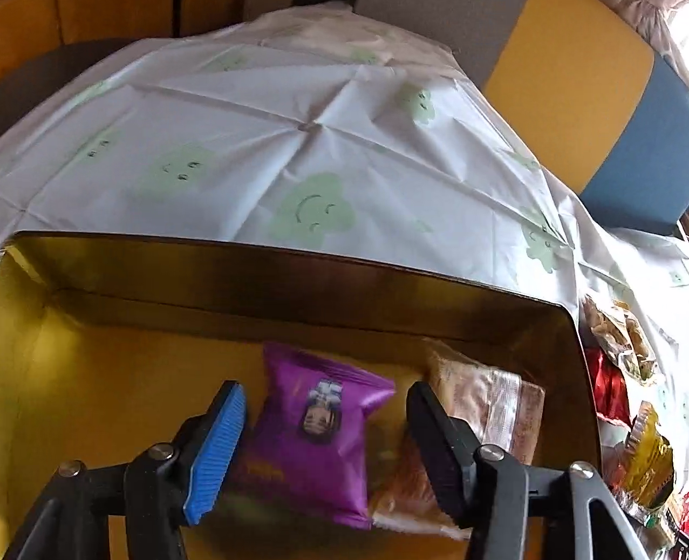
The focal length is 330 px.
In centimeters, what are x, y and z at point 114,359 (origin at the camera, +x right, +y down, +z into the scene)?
(-10.9, 3.6, 12.7)

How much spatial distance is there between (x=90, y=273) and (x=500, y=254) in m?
0.252

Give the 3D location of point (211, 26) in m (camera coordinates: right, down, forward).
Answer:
(-0.430, -0.876, 0.815)

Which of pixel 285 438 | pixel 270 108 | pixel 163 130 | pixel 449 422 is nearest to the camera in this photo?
pixel 449 422

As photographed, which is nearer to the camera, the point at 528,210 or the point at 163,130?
the point at 163,130

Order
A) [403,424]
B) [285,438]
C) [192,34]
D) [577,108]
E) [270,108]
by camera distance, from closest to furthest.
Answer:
1. [285,438]
2. [403,424]
3. [270,108]
4. [577,108]
5. [192,34]

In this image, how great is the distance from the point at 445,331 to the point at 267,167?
15.5 centimetres

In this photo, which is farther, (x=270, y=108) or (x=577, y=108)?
(x=577, y=108)

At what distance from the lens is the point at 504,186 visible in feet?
0.885

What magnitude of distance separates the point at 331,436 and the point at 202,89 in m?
0.299

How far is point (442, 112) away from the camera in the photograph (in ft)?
0.982

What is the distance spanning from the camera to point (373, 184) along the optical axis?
0.225 meters

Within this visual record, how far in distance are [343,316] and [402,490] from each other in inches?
3.21

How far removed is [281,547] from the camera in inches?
4.12

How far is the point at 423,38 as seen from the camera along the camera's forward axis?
0.580m

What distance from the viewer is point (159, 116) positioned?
0.222 m

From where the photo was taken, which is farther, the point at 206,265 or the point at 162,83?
the point at 162,83

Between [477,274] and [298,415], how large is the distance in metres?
0.151

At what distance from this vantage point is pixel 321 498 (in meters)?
0.102

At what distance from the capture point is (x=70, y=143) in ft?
0.630

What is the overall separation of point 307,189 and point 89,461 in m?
0.200

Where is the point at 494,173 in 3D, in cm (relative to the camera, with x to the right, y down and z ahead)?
(14.1, -10.1, 27.7)

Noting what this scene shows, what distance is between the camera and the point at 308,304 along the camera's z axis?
0.472 feet
